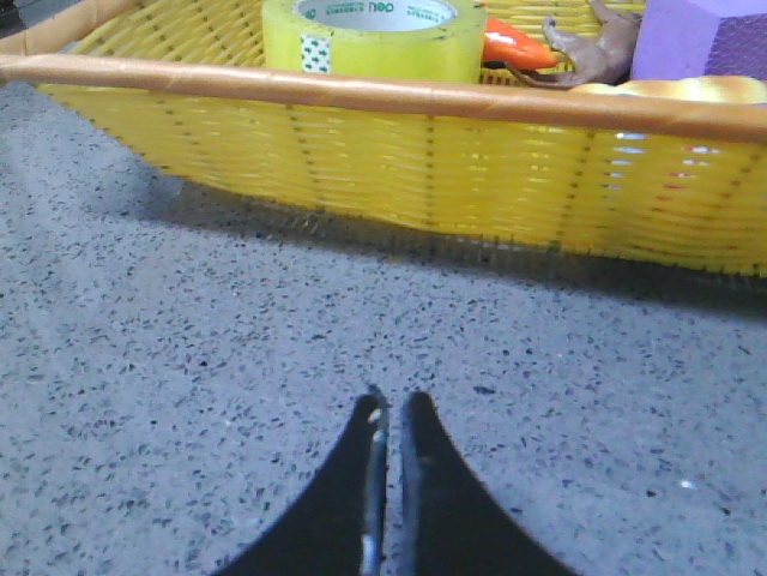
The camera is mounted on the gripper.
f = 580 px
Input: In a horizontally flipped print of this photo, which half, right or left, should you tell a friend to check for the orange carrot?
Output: Left
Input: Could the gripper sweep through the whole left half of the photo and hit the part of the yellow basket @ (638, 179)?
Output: No
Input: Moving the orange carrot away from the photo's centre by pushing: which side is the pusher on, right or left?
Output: Left
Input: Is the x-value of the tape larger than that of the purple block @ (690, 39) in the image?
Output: No
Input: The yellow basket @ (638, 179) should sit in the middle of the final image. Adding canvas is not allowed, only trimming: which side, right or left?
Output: Left
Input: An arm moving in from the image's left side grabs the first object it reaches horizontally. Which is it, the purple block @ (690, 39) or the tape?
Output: The tape
